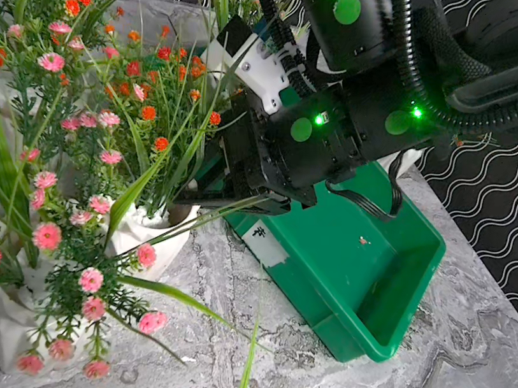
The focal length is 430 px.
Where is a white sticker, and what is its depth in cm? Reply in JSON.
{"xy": [261, 239], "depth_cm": 44.0}
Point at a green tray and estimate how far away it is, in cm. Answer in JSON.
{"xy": [350, 266], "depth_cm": 54.4}
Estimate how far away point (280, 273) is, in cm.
44.2
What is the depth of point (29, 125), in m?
0.22
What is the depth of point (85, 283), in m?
0.20
